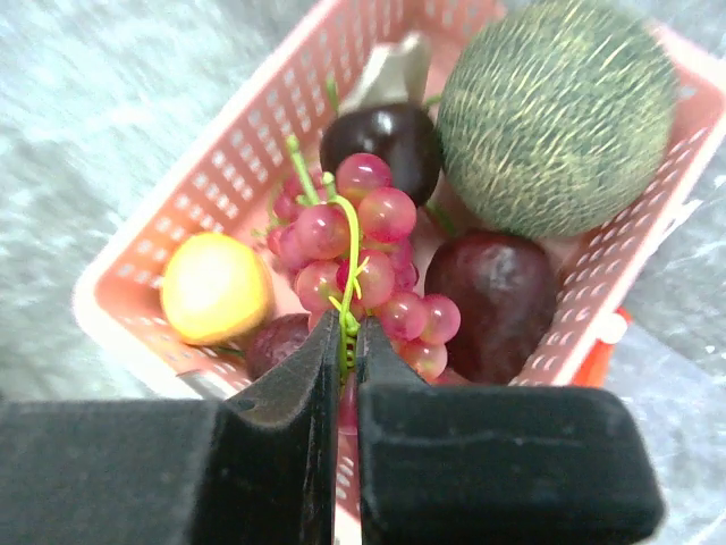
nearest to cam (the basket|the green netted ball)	The green netted ball.
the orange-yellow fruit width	58mm.
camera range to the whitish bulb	242mm.
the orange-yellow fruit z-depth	230mm.
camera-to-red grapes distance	140mm.
